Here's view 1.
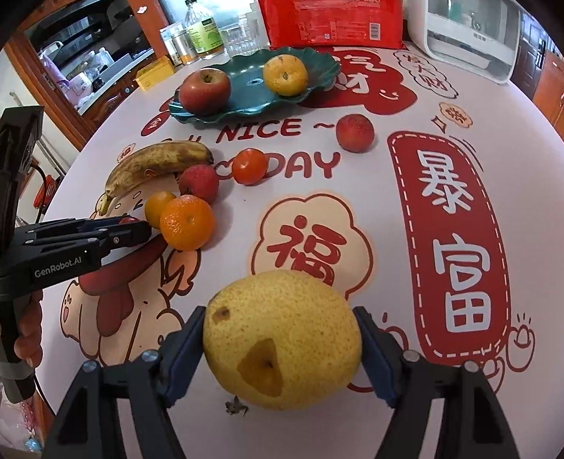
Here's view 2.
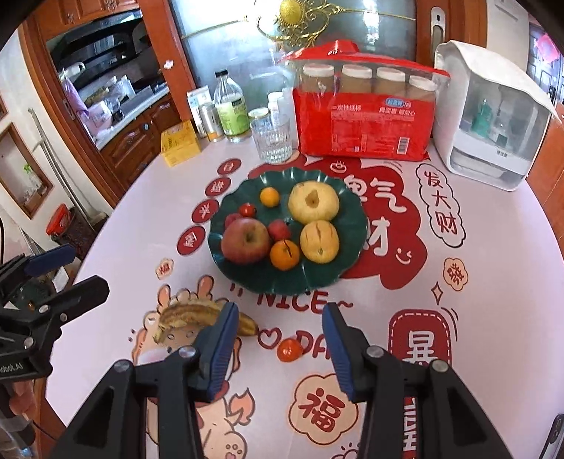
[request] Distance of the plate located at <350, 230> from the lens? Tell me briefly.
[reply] 322 millimeters, roughly.
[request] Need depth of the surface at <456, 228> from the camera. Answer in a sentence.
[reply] The camera is 315 millimeters from the surface at <456, 228>.
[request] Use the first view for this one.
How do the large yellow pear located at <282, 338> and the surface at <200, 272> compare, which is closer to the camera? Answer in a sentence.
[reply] It's the large yellow pear located at <282, 338>.
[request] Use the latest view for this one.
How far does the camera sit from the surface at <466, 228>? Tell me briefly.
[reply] 311 millimeters, roughly.
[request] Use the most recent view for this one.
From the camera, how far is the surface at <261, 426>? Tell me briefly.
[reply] Close to 190 millimeters.
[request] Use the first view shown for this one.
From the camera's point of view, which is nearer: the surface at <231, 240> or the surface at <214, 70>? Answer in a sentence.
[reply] The surface at <231, 240> sits closer.
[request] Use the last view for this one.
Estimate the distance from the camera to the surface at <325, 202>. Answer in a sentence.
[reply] Its depth is about 310 millimeters.
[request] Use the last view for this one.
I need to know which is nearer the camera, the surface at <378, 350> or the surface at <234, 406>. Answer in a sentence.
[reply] The surface at <378, 350> is in front.
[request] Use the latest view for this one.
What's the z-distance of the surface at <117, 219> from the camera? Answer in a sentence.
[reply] The depth is 459 millimeters.
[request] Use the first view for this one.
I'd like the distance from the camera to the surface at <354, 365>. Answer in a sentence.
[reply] I'd estimate 79 millimeters.
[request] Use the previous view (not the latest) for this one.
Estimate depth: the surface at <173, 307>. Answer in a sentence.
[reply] The depth is 147 millimeters.
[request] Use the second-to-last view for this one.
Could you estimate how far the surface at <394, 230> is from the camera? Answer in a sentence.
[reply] I'd estimate 146 millimeters.
